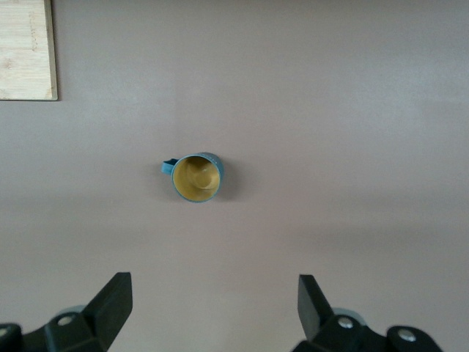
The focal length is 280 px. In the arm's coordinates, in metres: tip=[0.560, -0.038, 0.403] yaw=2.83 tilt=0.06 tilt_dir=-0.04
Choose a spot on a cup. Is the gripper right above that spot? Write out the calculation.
Cup: at (197, 178)
Going straight down, the gripper lands at: (240, 180)
Offset right in the image ≈ -0.084 m
Offset up in the image ≈ 0.006 m
Image right, in the arm's axes = (cos(yaw), sin(yaw)) = (cos(2.83), sin(2.83)) = (-0.952, 0.307)
Image up, in the arm's axes = (-sin(yaw), cos(yaw)) = (-0.307, -0.952)
Move = offset right × image right + offset up × image up = -0.084 × (-0.952, 0.307) + 0.006 × (-0.307, -0.952) = (0.078, -0.032) m
Goal = tip + move = (0.560, -0.038) + (0.078, -0.032) = (0.638, -0.070) m
Distance to move = √(0.078² + (-0.032)²) = 0.084 m
Lined up (within 0.02 m)? 0.084 ≥ 0.02, so no
